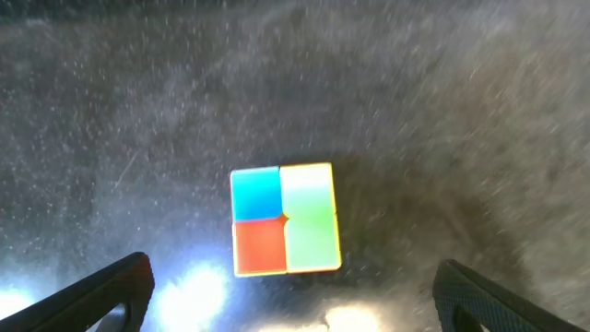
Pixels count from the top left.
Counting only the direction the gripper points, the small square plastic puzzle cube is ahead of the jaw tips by 4.8 centimeters.
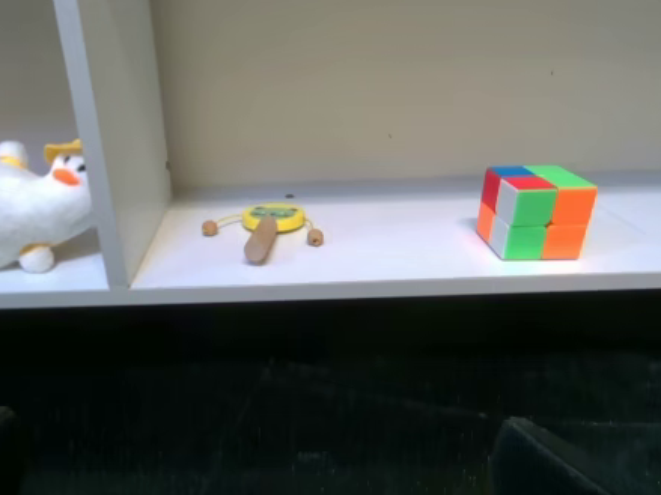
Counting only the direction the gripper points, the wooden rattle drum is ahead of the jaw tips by 28.5 centimeters.
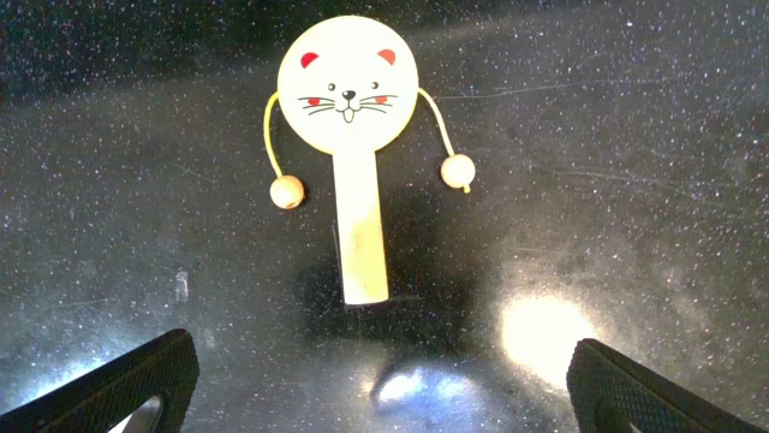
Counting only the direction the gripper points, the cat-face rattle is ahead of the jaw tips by 6.3 centimeters.
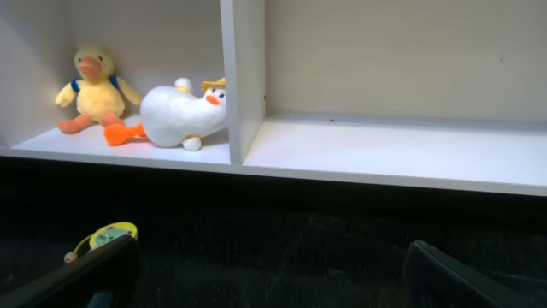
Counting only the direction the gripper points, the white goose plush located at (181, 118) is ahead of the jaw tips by 24.2 centimeters.
